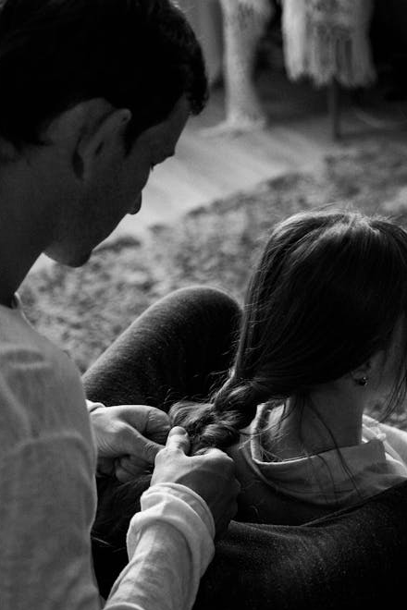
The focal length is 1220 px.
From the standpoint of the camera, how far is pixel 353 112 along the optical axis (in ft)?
11.3

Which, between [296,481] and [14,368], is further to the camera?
[296,481]

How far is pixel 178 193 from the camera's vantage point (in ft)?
10.1

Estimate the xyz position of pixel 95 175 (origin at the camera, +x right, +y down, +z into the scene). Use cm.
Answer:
(-8, -10, 90)

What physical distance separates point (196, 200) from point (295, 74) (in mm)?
428

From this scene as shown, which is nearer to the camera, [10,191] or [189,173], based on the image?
[10,191]

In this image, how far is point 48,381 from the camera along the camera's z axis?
0.81 meters

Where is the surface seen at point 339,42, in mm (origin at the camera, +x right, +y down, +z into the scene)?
(344, -665, 3113)

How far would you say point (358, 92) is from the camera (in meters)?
3.56

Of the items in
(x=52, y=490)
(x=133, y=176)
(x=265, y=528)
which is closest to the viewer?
(x=52, y=490)

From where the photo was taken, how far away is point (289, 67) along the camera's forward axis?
317cm

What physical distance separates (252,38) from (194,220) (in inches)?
27.8

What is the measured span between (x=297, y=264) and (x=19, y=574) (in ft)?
1.94

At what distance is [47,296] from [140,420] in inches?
54.9

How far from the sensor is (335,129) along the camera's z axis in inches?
129

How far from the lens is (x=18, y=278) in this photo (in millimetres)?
908

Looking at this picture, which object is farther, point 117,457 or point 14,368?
point 117,457

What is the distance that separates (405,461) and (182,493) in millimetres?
603

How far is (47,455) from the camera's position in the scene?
0.79 meters

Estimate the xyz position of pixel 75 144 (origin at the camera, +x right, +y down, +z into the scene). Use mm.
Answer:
(-91, -114, 877)

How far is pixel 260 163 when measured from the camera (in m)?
3.20

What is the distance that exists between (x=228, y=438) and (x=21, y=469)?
0.53 metres

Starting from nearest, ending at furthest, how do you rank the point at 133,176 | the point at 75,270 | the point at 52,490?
1. the point at 52,490
2. the point at 133,176
3. the point at 75,270
